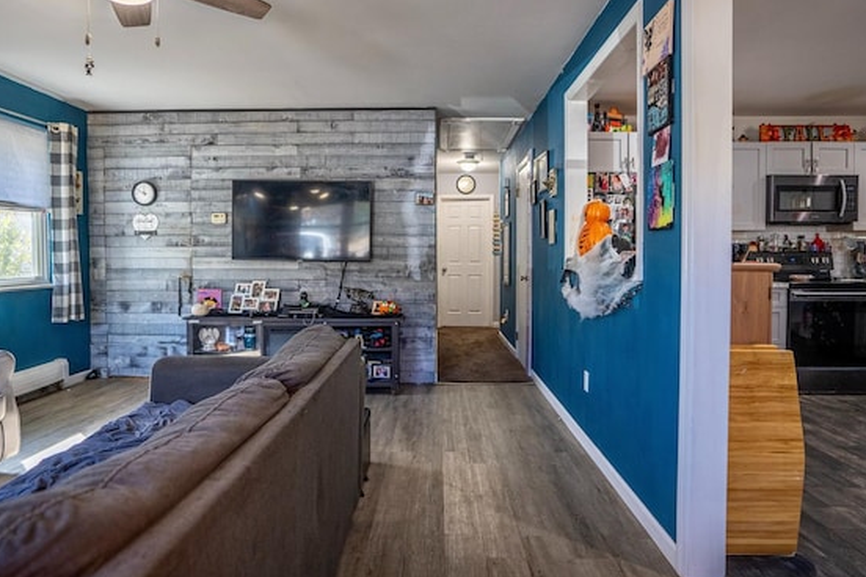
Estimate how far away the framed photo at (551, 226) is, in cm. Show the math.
Edges: (551, 208), (551, 244)
True size ≈ 28.2 cm
Size in the image = 244 - 208 = 36 px
Focal length ≈ 470 px
Distance from the camera = focal length * true size / size in the image = 470 * 28.2 / 36 = 368.2 cm
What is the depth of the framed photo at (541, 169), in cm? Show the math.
Edges: (541, 151), (541, 192)
True size ≈ 34.3 cm
Size in the image = 192 - 151 = 41 px
Distance from the camera = focal length * true size / size in the image = 470 * 34.3 / 41 = 393.2 cm
